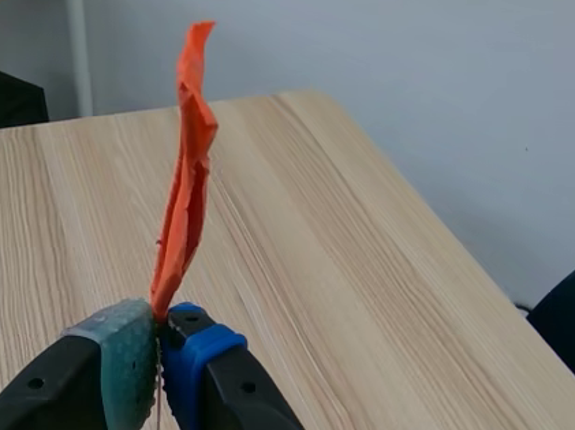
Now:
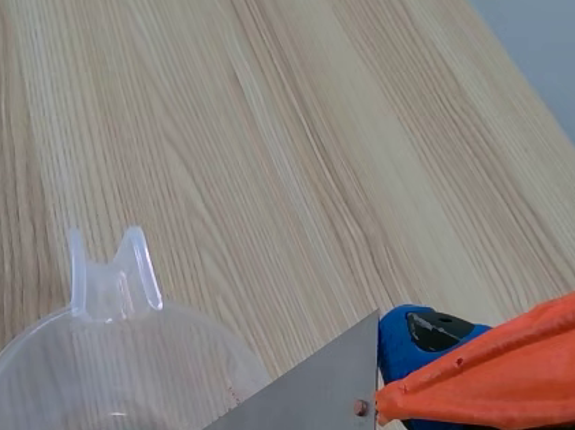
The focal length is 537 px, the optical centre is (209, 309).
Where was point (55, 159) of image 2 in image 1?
hidden
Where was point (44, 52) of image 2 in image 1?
[101, 302]
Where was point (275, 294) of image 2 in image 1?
out of view
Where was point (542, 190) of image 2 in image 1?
[489, 350]
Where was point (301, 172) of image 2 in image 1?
[295, 368]
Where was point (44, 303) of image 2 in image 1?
out of view
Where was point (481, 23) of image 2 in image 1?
[427, 211]
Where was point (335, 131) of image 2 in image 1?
[318, 329]
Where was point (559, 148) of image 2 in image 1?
[501, 309]
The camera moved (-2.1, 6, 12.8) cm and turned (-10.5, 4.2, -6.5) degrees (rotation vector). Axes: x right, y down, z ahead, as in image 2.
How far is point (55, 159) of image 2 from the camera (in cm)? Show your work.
Match in image 1: hidden, so can't triangulate
Depth by eye ≈ 31.0 cm
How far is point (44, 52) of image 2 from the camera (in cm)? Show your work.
Match in image 1: (101, 302)
Lens distortion: small
Without the rotation = (101, 302) rotated by (10.5, -4.2, 6.5) degrees = (64, 186)
Disparity in y = 186 - 52 = 134 px
Pixels from centre = 186 - 309 = -123 px
Depth = (focal length * move down - pixels from centre * move ahead) / disparity = (537 * 6 - (-123) * 12.8) / 134 = (3222 - (-1574.4)) / 134 = 4796.4 / 134 = 35.8 cm
